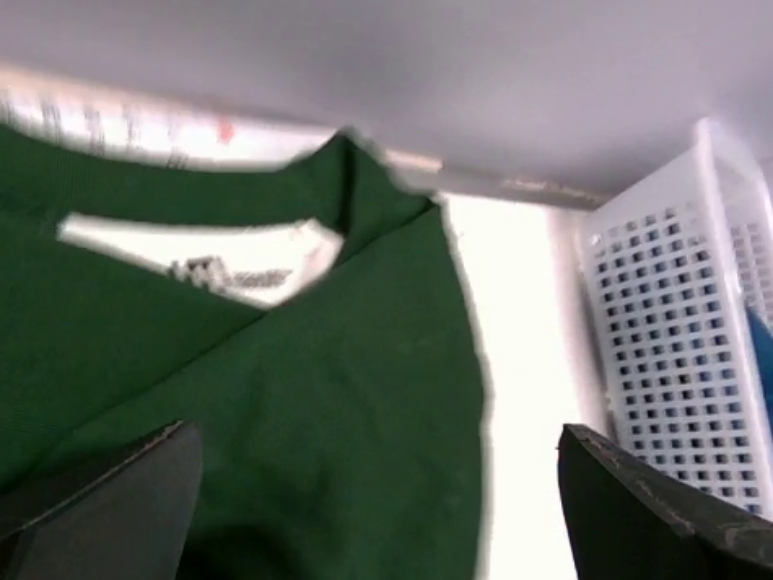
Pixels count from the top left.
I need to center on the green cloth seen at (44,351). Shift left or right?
Going by the photo, left.

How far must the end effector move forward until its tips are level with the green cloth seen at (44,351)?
1.7 cm from the fingertips.

